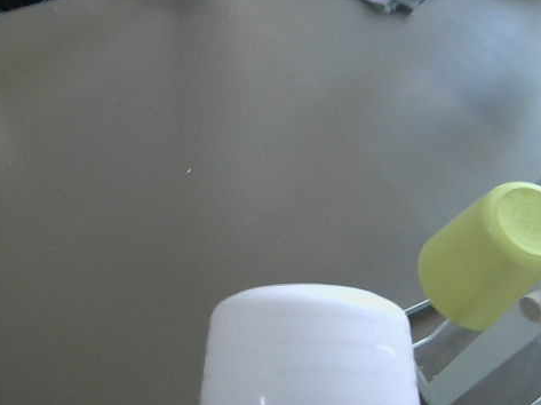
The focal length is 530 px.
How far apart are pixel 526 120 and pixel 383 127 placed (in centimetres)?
16.9

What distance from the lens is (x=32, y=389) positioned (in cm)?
38.0

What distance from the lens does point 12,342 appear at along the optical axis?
0.40 m

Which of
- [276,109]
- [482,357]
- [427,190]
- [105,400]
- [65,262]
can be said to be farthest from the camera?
[276,109]

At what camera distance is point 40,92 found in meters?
0.55

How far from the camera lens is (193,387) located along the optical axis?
15.49 inches

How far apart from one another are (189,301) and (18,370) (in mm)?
132

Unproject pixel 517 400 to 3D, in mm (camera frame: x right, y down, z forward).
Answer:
(192, 154, 413)

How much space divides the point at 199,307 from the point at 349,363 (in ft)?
1.03

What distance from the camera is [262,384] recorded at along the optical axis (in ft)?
0.41

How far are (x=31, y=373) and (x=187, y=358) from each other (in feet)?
0.37

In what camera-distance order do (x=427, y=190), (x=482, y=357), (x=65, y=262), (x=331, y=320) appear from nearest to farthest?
(x=331, y=320) < (x=482, y=357) < (x=65, y=262) < (x=427, y=190)

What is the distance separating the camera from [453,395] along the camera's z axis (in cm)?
35.5

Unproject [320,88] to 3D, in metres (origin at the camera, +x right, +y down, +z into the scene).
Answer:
(0.056, -0.127, 0.592)

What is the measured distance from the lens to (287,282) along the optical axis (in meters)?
0.45

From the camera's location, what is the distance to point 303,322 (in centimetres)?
13.3

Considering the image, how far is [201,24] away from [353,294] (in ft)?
1.82

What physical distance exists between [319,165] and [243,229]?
0.11m

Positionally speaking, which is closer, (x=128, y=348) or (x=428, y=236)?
(x=128, y=348)

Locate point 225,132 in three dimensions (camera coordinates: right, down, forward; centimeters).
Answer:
(-4.5, -7.2, 54.0)

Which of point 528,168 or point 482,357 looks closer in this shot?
point 482,357

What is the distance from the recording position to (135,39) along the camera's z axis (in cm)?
60.6

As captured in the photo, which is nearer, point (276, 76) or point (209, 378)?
point (209, 378)
